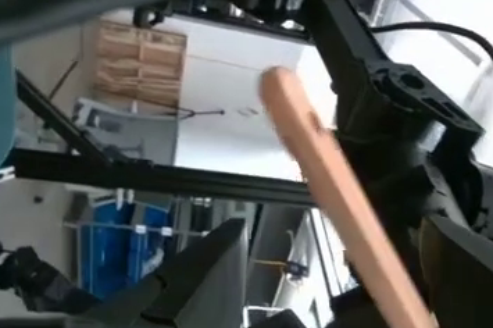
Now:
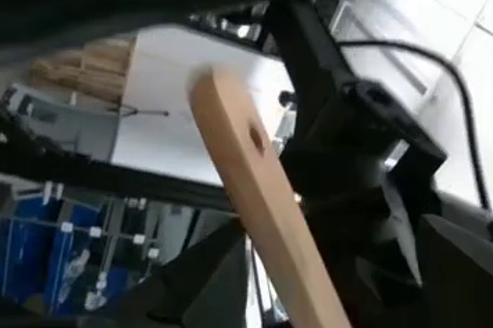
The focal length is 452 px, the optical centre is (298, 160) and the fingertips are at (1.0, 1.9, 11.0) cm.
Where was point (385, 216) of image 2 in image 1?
[429, 191]
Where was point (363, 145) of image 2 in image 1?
[402, 127]
